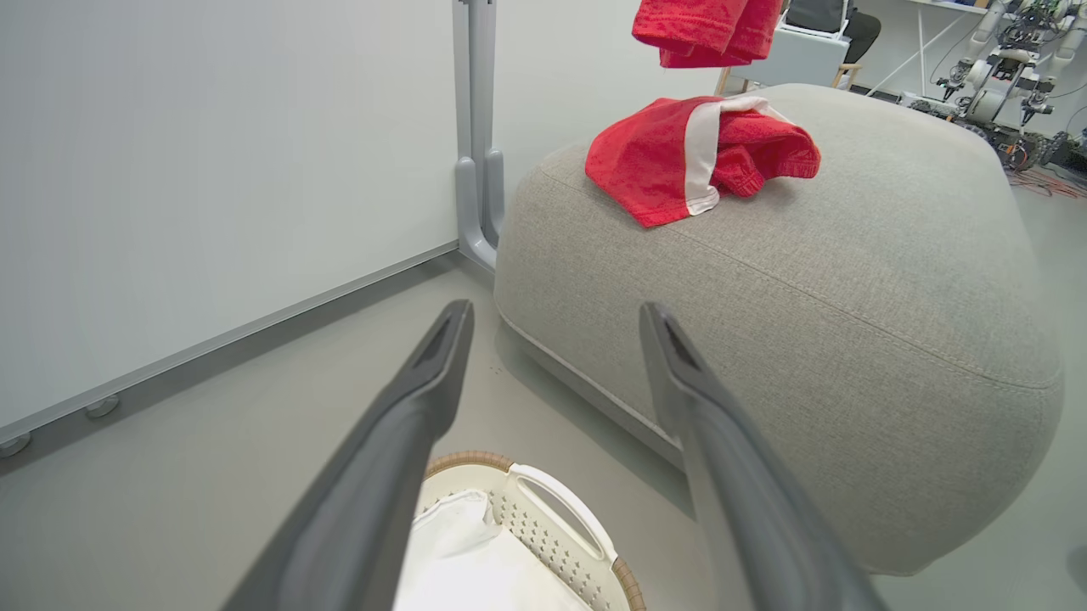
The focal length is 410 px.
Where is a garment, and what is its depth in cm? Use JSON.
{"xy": [696, 149], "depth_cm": 37.5}
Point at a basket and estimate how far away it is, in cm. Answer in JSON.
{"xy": [579, 558], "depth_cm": 37.8}
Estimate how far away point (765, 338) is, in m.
0.361
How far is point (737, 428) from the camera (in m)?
0.081
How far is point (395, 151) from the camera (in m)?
0.648
